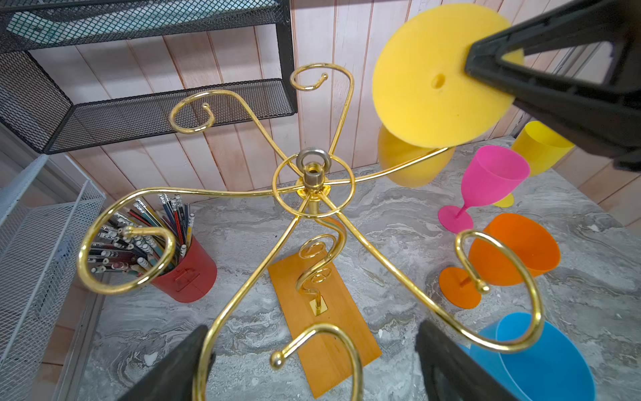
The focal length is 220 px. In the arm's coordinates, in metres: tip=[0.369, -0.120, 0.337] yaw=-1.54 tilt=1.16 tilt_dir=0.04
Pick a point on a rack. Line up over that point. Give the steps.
Rack: pixel (56, 126)
Spot straight below the gripper: (317, 387)
Gap right in the picture: about -0.350 m
Gap up in the picture: about 0.263 m
Picture right, in the arm's axes = (cos(yaw), sin(yaw)) = (cos(-1.54), sin(-1.54)) = (0.031, -1.000)
Picture up, in the arm's axes = (-sin(yaw), cos(yaw)) = (1.000, 0.031)
Move = gap right * picture right + gap up * picture up = -0.350 * (0.031, -1.000) + 0.263 * (1.000, 0.031) = (0.252, 0.358) m
New position = tip + move = (0.369, -0.120) + (0.252, 0.358) = (0.621, 0.238) m
Length of the move = sqrt(0.252^2 + 0.358^2) = 0.438 m
Already lined up (within 0.02 m)? 0.438 >= 0.02, so no
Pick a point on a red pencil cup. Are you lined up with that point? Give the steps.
Red pencil cup: pixel (190, 280)
Spot straight below the gripper: (317, 387)
Gap right in the picture: about -0.211 m
Gap up in the picture: about 0.137 m
Picture right, in the arm's axes = (cos(yaw), sin(yaw)) = (cos(-1.54), sin(-1.54)) = (0.031, -1.000)
Picture up, in the arm's axes = (-sin(yaw), cos(yaw)) = (1.000, 0.031)
Move = gap right * picture right + gap up * picture up = -0.211 * (0.031, -1.000) + 0.137 * (1.000, 0.031) = (0.130, 0.215) m
New position = tip + move = (0.369, -0.120) + (0.130, 0.215) = (0.499, 0.095) m
Length of the move = sqrt(0.130^2 + 0.215^2) = 0.251 m
Lined up (within 0.02 m)? 0.251 >= 0.02, so no
